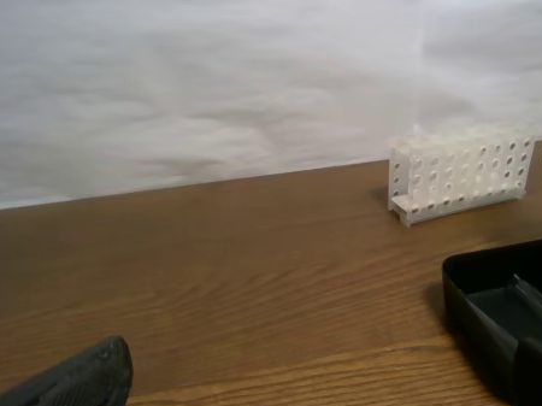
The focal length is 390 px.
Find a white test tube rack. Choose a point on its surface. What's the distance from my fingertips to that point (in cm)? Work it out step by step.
Where the fingertips would meet: at (319, 362), depth: about 9.6 cm
White test tube rack: at (461, 175), depth: about 48.0 cm
Forward = object depth - fingertip depth = 48.0 - 9.6 = 38.4 cm
Right of the fingertips: about 17.7 cm
Down from the fingertips: about -8.8 cm
Straight-line distance = sqrt(forward^2 + right^2 + down^2) = sqrt(38.4^2 + 17.7^2 + (-8.8)^2) = 43.2 cm
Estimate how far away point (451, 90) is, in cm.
62.4
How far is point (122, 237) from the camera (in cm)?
49.7
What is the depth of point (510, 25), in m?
0.591
